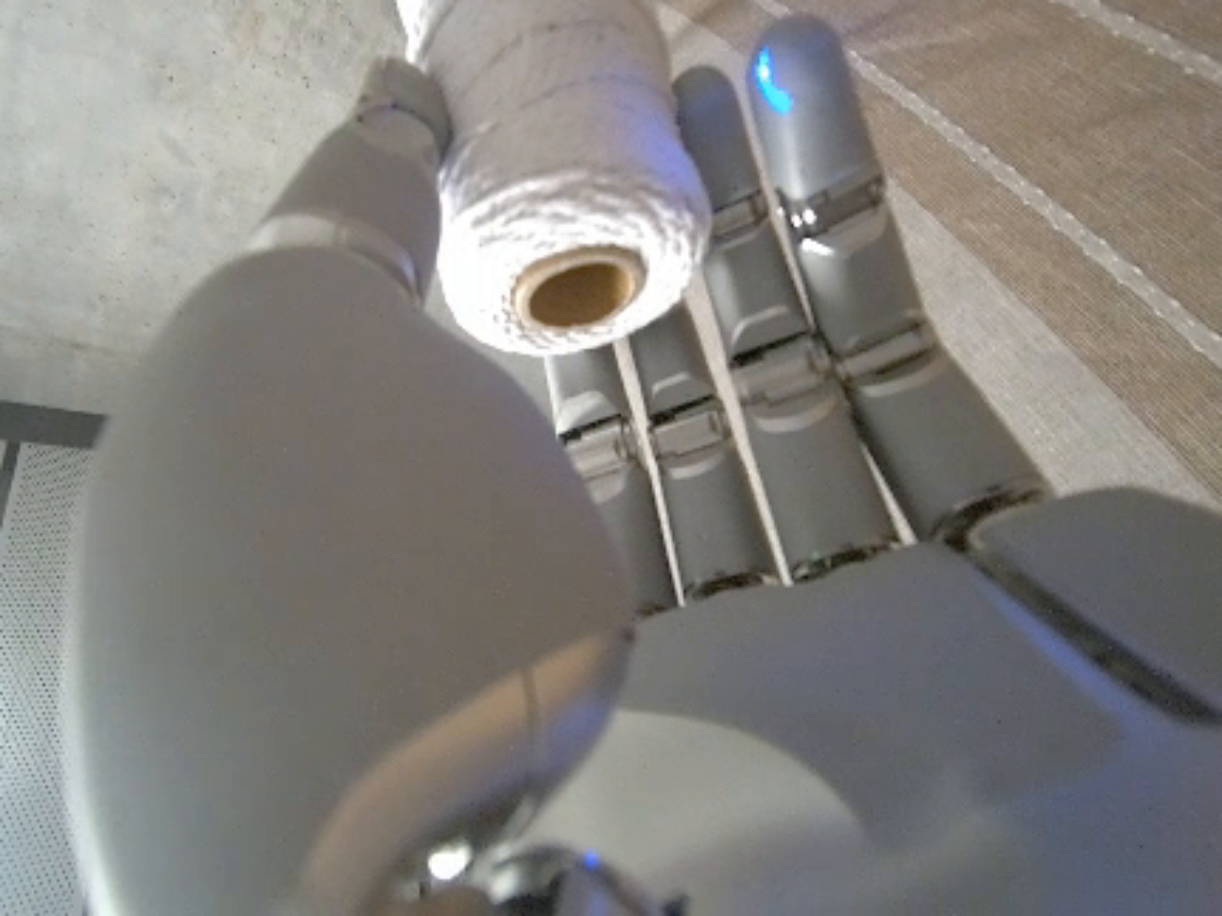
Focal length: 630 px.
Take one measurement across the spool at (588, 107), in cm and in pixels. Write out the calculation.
Real span ≈ 4.1 cm
Edges: (451, 129), (673, 94)
Span in the image = √((673 − 451)² + (129 − 94)²) = 225 px
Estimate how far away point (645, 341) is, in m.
0.138
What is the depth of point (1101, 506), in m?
0.065
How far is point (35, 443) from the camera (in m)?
1.084
